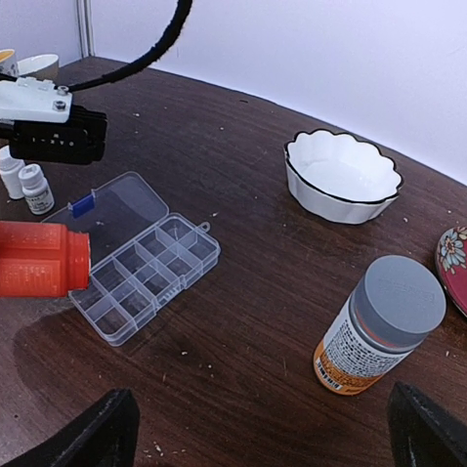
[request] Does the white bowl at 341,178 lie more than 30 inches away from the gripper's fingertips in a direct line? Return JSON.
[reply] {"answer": false}
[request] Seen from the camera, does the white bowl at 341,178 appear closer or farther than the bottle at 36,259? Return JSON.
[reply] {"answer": "farther"}
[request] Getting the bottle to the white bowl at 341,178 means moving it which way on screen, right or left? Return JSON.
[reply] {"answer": "right"}
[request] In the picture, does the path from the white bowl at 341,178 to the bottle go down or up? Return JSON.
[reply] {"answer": "down"}
